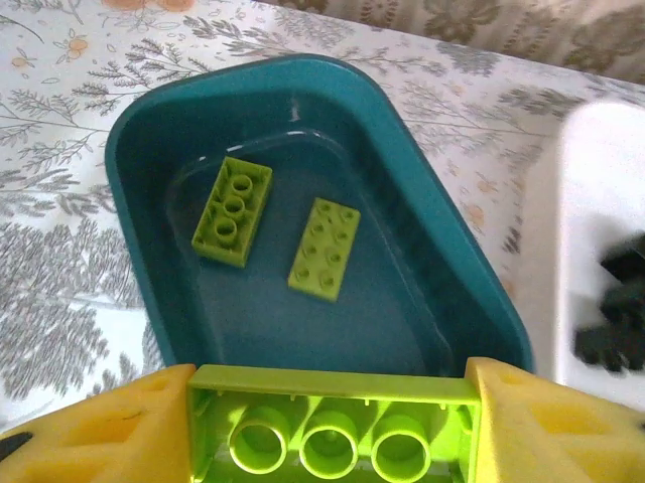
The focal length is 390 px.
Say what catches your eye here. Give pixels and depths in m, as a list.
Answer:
- dark teal tray [454,272]: 0.225 m
- lime-green lego [333,424]: 0.080 m

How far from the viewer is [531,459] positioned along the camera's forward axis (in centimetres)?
6.3

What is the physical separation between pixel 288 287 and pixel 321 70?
0.457 feet

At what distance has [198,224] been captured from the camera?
0.768 ft

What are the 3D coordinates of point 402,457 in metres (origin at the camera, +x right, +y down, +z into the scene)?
(0.017, 0.047, 0.085)

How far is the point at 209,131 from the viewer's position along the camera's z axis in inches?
10.10

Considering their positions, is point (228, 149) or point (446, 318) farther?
point (228, 149)

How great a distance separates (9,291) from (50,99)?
0.144 meters

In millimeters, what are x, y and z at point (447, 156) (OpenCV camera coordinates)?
(97, -68, 311)

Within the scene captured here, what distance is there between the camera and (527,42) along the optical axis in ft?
1.208

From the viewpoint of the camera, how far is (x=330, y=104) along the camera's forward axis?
267 mm

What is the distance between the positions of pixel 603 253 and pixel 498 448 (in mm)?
283

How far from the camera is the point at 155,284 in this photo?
0.613 ft

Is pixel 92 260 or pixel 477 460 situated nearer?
pixel 477 460

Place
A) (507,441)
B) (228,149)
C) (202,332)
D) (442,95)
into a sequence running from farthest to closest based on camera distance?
(442,95) > (228,149) > (202,332) > (507,441)

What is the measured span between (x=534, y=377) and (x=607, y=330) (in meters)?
0.209

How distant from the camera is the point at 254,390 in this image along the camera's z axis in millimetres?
81

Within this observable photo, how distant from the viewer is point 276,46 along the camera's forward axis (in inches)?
12.99
